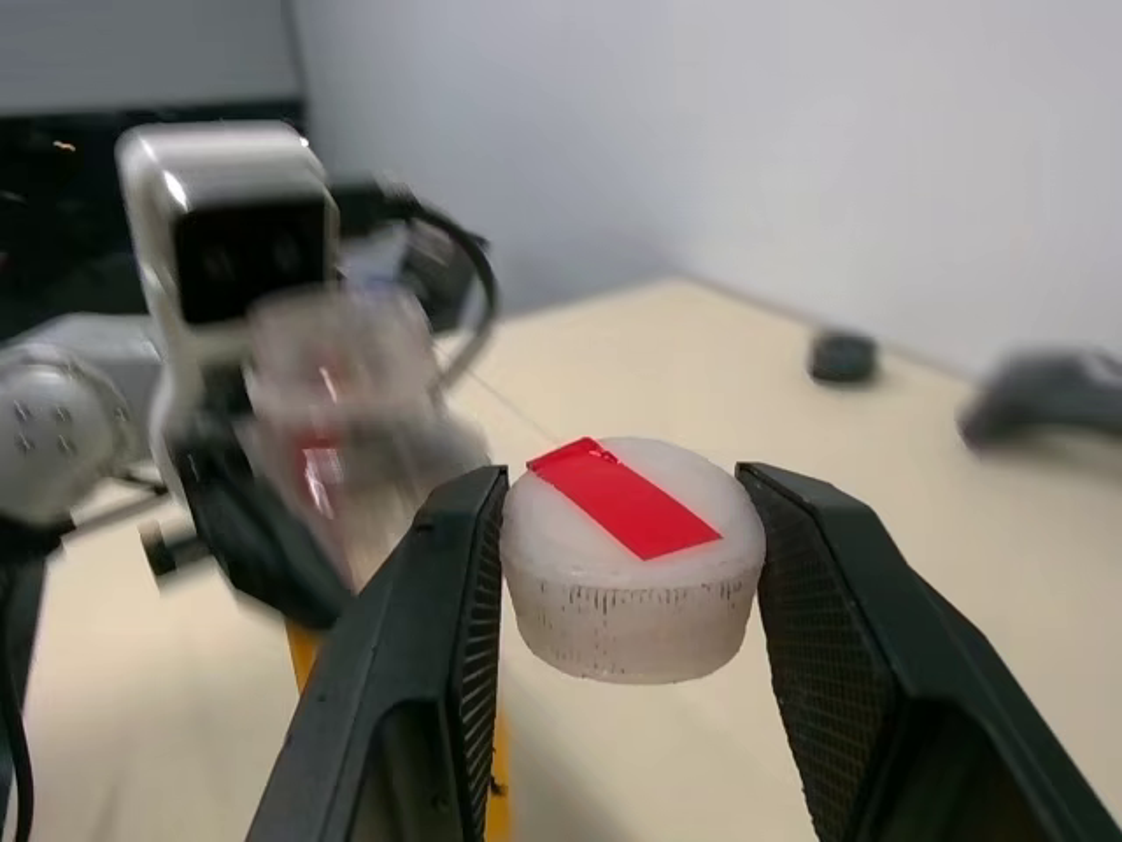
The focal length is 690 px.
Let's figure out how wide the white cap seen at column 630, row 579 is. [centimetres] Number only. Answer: 3.2
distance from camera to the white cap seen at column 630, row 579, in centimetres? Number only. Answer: 8.0
